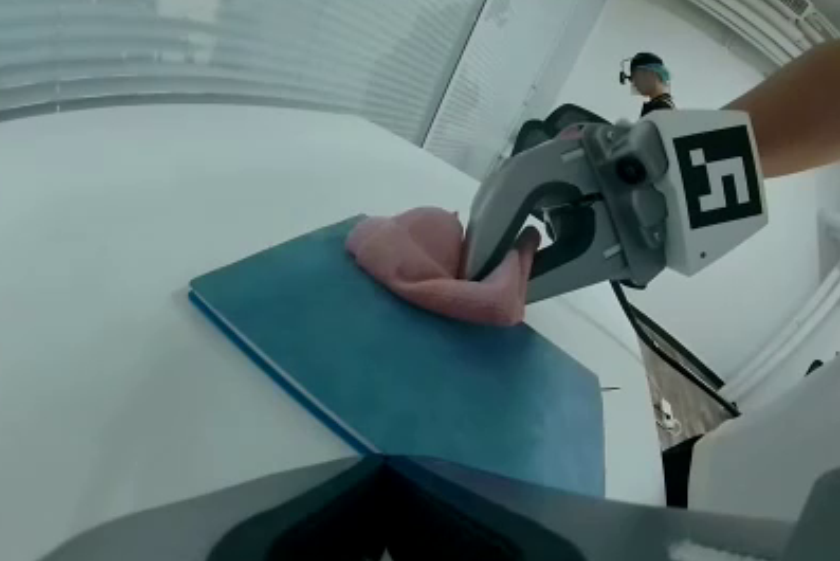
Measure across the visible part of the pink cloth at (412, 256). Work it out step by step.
True size ~ 10.6 cm
Edge pixels: (349, 244), (527, 280)
Size in pixels = sqrt((527 - 349)**2 + (280 - 244)**2) = 182 px
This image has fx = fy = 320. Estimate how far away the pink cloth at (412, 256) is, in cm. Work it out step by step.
Depth = focal length * true size / size in pixels = 320 * 10.6 / 182 = 18.6 cm
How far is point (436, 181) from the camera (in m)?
0.455
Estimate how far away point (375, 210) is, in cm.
28.9
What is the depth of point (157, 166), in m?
0.211
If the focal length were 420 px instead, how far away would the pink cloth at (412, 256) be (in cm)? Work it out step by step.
Depth = focal length * true size / size in pixels = 420 * 10.6 / 182 = 24.5 cm
